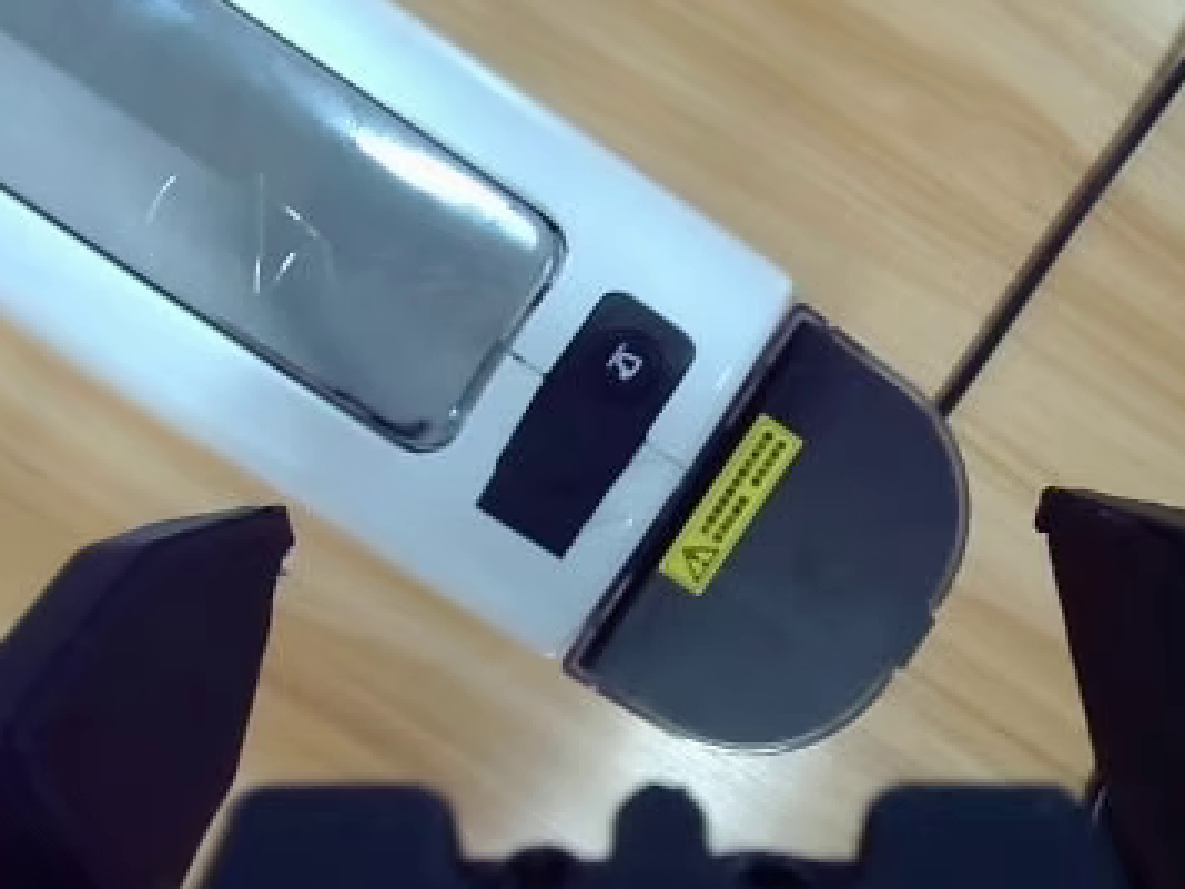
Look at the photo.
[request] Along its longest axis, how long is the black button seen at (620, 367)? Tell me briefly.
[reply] I'd guess 4.7 cm.
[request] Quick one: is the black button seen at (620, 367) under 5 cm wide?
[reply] yes
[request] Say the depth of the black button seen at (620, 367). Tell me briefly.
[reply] 17.9 cm or so.
